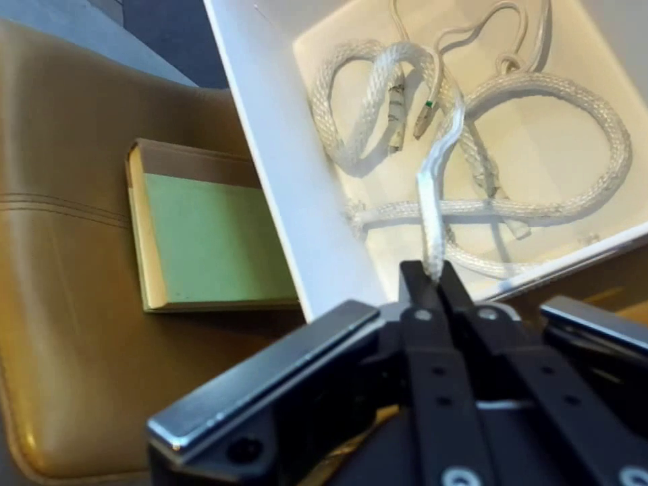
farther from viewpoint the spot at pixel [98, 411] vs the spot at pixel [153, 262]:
The spot at pixel [153, 262]
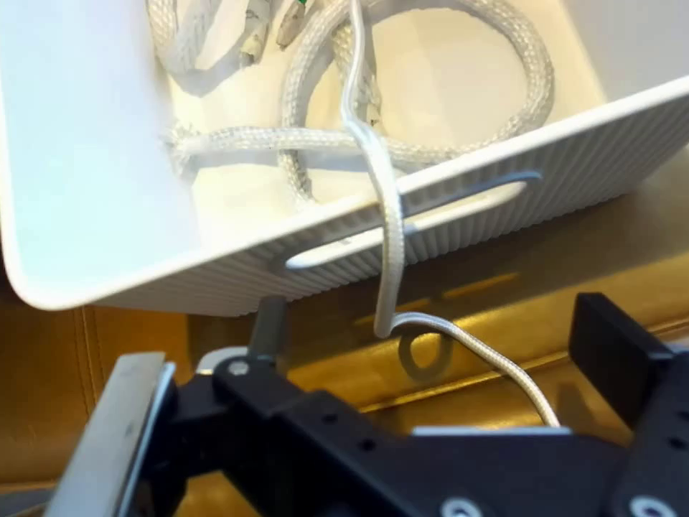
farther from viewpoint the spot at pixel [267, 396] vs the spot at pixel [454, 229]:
The spot at pixel [454, 229]
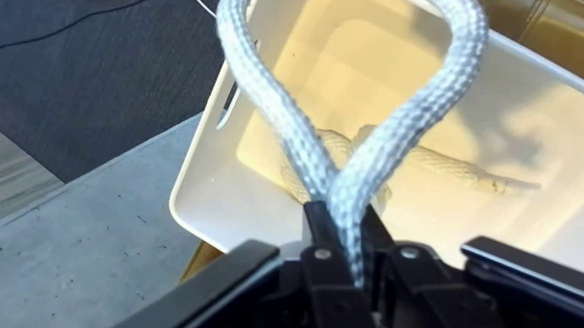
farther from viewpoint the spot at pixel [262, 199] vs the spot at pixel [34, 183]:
The spot at pixel [34, 183]
